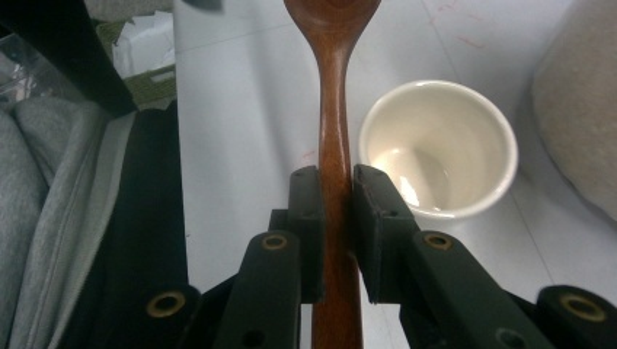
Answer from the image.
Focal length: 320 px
What's the distance from my viewpoint to the wooden spoon? Answer: Roughly 9.9 centimetres.
Tell me which of the spot at pixel column 430, row 249 and the spot at pixel column 482, row 115 is more distant from the lens. Answer: The spot at pixel column 482, row 115.
